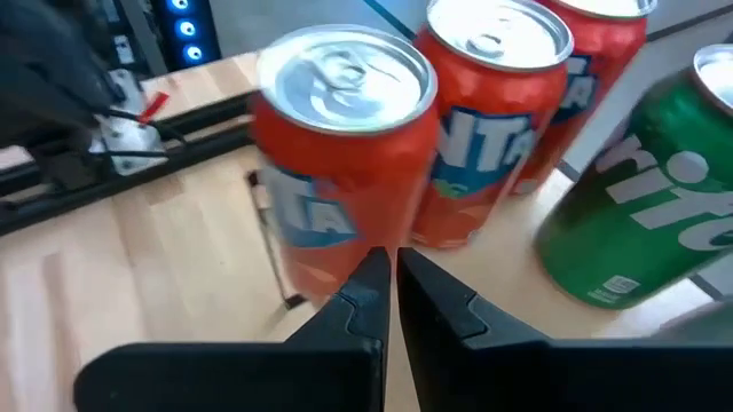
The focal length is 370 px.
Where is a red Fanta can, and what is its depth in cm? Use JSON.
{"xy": [347, 124], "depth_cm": 10.3}
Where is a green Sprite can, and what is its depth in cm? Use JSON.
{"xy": [637, 227], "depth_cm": 15.0}
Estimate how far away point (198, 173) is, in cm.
43.1
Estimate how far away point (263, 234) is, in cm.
38.8
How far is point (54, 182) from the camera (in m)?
0.374
